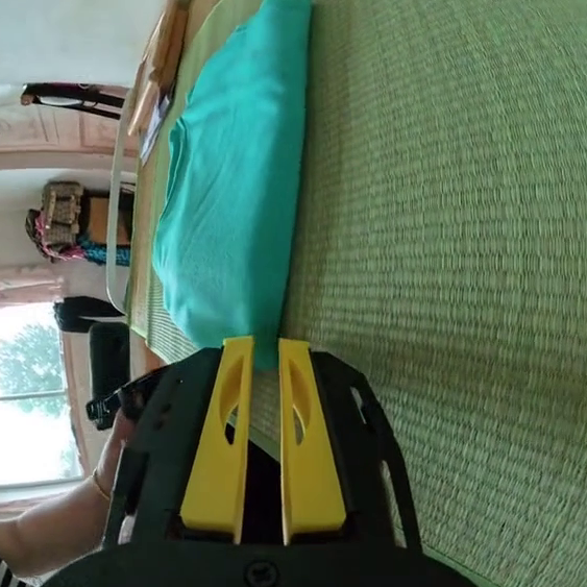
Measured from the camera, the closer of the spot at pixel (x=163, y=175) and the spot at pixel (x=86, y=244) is the spot at pixel (x=163, y=175).
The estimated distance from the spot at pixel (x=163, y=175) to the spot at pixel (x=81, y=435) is 3.64 m.
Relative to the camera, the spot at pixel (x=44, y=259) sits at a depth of 2.45 m.
